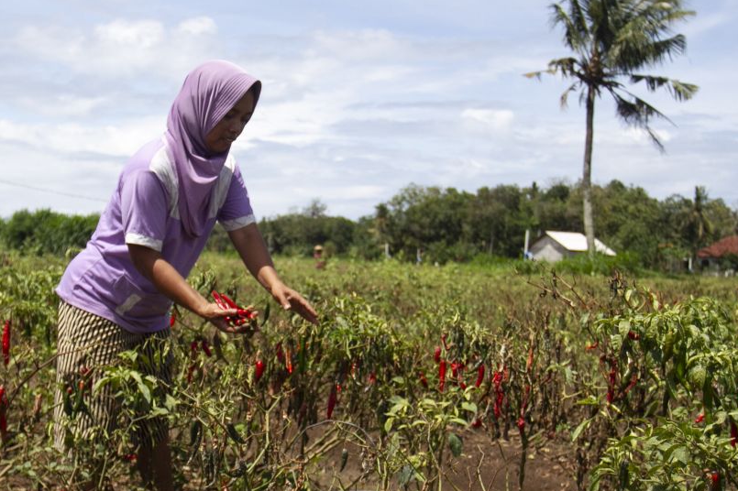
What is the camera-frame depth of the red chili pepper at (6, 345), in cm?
335.7
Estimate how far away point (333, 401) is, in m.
3.459
